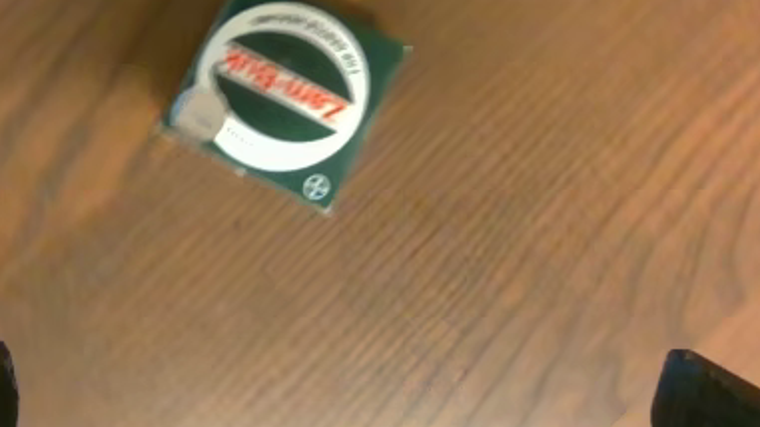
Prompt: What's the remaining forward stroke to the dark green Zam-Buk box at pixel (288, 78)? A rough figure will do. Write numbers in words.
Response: one hundred thirty-three millimetres

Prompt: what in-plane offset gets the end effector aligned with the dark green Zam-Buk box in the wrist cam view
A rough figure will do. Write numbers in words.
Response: fifteen millimetres left / eight millimetres up

